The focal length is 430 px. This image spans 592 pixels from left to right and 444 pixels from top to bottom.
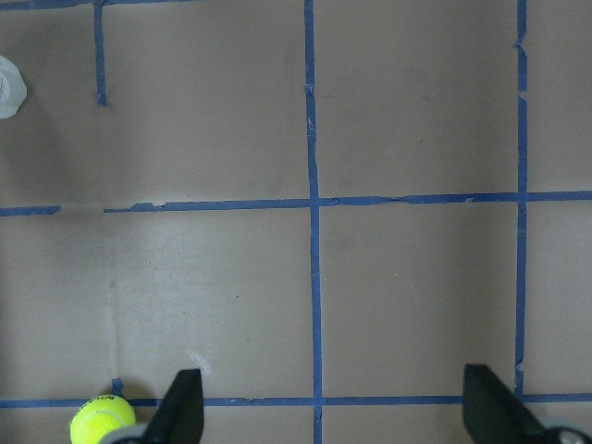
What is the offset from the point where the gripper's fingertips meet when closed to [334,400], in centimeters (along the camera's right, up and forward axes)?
(2.9, -15.7, 35.4)

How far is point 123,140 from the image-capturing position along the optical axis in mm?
499

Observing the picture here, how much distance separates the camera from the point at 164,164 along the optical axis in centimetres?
49.9

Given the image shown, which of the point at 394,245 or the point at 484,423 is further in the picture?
the point at 394,245

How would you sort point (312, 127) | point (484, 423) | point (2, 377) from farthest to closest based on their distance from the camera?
point (2, 377)
point (312, 127)
point (484, 423)

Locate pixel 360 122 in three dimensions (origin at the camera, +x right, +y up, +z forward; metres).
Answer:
(0.067, 0.110, 0.488)

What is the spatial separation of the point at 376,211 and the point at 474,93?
0.565ft

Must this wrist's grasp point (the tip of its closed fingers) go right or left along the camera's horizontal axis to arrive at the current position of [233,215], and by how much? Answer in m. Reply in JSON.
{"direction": "left", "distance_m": 0.090}

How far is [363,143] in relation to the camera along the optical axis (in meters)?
0.490

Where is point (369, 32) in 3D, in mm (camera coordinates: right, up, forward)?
(77, 210, 481)

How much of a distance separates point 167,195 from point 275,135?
144 mm

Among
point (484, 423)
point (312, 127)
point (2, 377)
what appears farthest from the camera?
point (2, 377)

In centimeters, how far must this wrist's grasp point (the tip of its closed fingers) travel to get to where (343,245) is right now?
34.3

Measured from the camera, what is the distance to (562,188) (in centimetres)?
48.6

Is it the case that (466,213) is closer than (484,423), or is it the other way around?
(484,423)

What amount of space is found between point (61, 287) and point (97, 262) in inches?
2.17

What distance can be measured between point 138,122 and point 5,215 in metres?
0.198

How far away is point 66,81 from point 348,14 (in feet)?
1.097

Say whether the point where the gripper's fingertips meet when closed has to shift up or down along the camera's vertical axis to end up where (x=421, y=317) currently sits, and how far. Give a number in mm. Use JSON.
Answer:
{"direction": "down", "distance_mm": 56}

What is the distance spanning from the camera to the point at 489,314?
500mm

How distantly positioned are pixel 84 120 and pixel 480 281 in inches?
19.62

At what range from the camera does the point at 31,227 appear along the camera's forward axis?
0.510 meters

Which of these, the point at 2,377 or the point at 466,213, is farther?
the point at 2,377

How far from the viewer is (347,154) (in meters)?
0.491

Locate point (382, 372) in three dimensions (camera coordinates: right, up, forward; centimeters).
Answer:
(9.7, -18.2, 50.9)

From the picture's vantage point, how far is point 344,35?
48.2 cm

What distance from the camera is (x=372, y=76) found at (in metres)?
0.484
